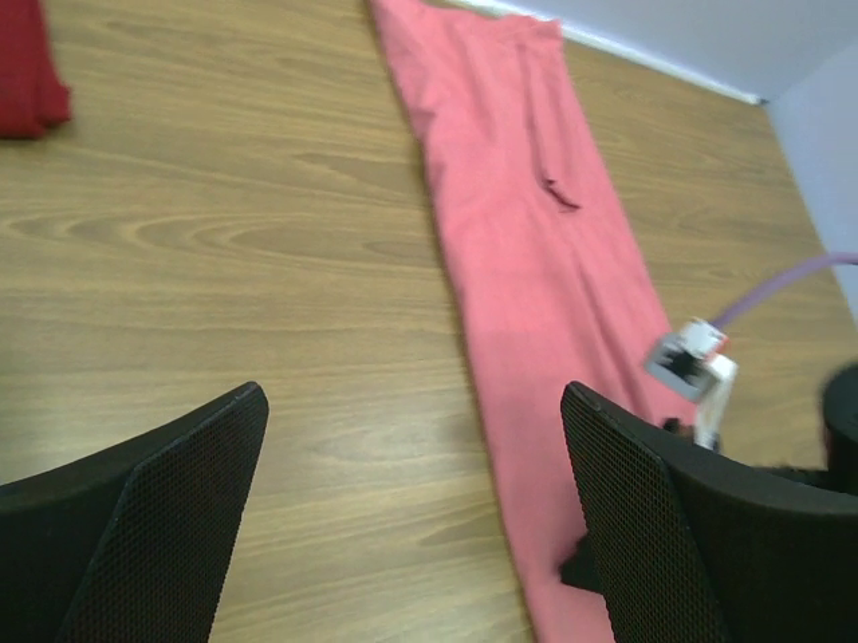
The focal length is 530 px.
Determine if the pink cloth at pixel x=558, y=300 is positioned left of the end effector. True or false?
False
